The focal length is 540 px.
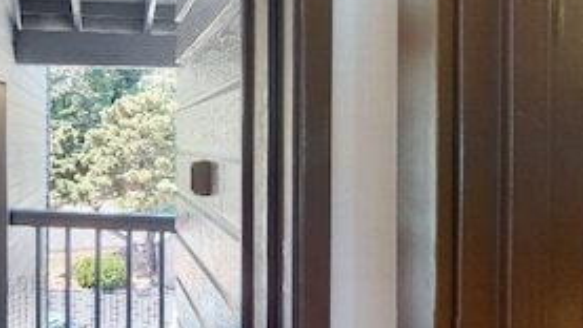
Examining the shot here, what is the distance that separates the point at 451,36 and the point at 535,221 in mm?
179

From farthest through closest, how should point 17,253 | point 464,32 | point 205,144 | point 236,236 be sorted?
point 17,253 → point 205,144 → point 236,236 → point 464,32

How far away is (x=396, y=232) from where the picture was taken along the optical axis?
604 millimetres

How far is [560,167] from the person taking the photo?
1.81ft

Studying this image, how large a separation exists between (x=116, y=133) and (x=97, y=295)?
5.43 metres

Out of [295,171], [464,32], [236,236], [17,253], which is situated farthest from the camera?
[17,253]

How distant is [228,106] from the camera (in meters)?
0.97

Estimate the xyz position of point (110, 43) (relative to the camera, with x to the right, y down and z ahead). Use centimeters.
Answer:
(-155, -103, 436)

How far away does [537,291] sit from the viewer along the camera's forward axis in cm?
55

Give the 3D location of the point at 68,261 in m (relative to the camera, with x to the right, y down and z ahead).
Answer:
(-1.63, 0.72, 3.71)

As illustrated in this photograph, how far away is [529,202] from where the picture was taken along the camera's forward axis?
545 mm

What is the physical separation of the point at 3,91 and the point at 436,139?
391 centimetres

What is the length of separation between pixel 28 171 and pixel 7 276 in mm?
1633

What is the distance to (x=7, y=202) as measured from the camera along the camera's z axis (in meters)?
3.62

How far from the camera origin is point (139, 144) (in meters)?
8.85

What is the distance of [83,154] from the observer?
8.46m

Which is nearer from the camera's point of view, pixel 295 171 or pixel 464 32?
pixel 464 32

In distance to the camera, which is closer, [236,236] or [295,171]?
[295,171]

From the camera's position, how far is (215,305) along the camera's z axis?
3.51 ft

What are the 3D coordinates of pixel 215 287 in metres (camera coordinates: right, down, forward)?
(-0.16, 0.24, 1.08)

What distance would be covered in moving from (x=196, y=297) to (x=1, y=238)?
2.87m

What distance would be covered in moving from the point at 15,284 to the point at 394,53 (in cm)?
420
